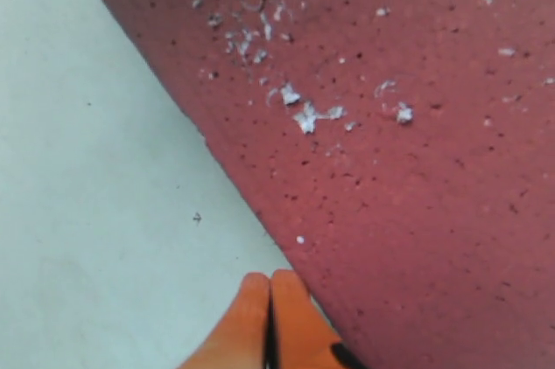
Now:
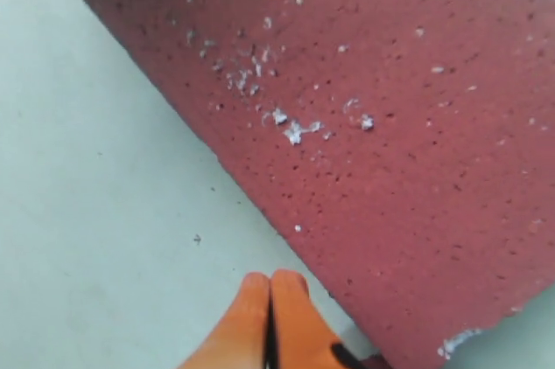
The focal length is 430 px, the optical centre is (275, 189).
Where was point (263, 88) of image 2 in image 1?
[271, 56]
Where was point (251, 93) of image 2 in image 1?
[256, 61]
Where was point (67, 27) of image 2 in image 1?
out of view
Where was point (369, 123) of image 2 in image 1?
[408, 115]
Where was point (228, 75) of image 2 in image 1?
[228, 35]
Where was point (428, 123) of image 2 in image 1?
[486, 122]
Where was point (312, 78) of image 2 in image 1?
[337, 48]
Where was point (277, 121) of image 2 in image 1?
[286, 100]
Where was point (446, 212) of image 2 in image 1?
[494, 239]
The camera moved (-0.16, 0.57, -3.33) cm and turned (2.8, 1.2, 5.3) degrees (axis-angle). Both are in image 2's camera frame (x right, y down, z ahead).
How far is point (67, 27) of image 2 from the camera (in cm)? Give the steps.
In image 1: out of view, so can't triangulate
Estimated depth ~ 20.5 cm
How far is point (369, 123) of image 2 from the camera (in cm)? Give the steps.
In image 1: (408, 115)
Lens distortion: small
With the camera's turn undone = (408, 115) rotated by (-2.8, -1.2, -5.3) degrees = (391, 125)
Parallax in x = 391 - 369 = 22 px
Pixels from centre = 391 - 275 = 116 px
Depth = (focal length * move right - pixels from centre * move ahead) / parallax = (430 * (-0.16) - 116 * (-3.33)) / 22 = (-68.8 - (-386.28)) / 22 = 317.48 / 22 = 14.4 cm
